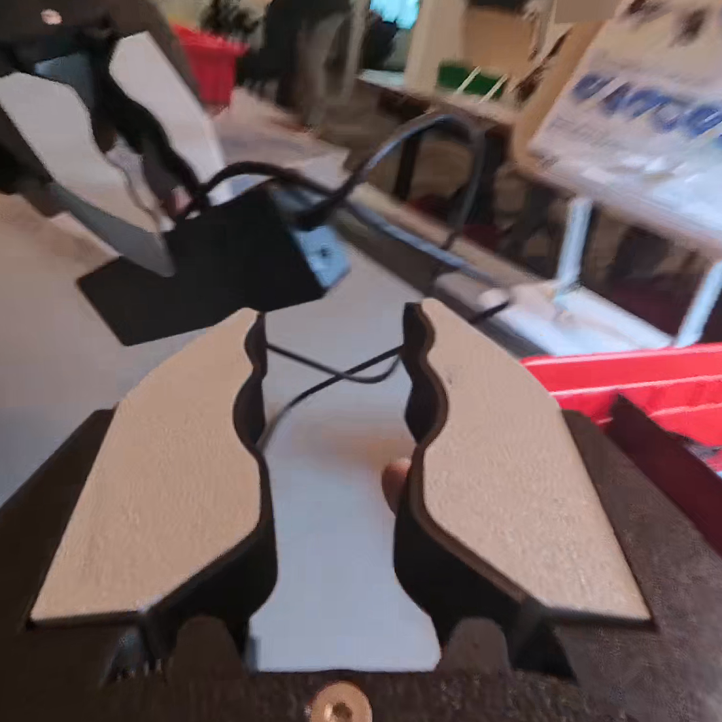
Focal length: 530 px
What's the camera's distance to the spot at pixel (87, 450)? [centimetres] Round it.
Somewhere near 8 centimetres.
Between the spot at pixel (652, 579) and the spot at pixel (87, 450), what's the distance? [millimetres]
Looks like 82 millimetres.
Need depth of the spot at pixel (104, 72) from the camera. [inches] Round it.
9 inches or so.
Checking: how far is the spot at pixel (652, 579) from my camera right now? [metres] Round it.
Close to 0.07 metres.
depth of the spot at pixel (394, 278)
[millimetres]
The spot at pixel (394, 278) sits about 619 millimetres away.
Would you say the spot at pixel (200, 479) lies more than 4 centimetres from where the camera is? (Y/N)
Y
